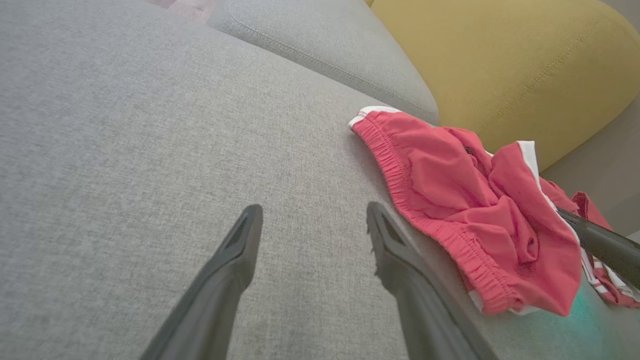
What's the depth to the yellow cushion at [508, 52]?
59.3 centimeters
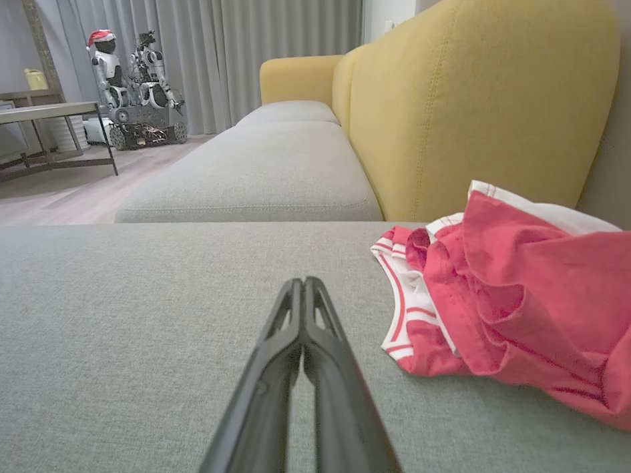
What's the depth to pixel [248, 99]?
360.6 centimeters
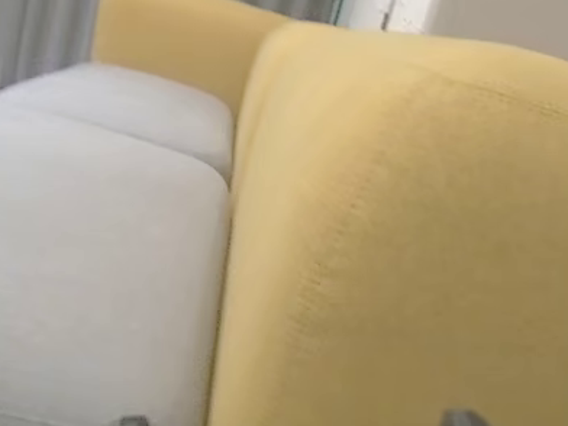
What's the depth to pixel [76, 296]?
69.8 centimeters
